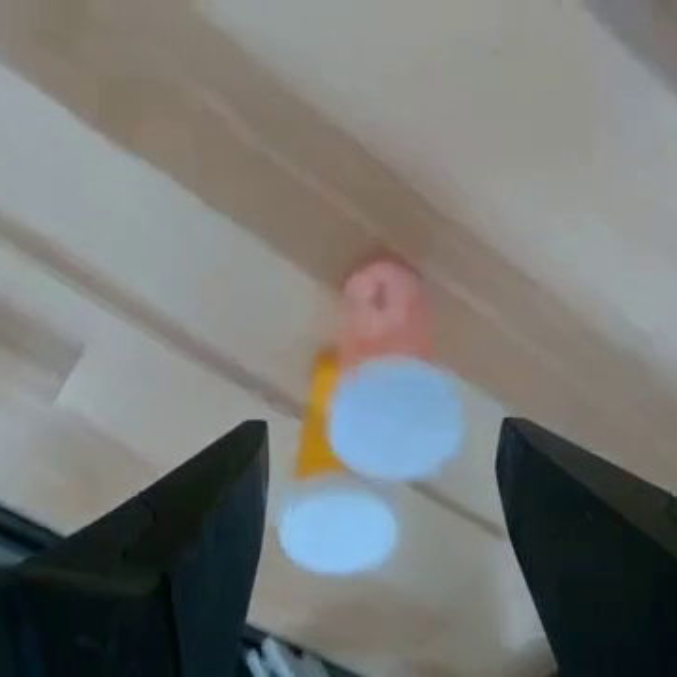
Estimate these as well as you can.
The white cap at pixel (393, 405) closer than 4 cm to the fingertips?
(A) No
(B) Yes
(B)

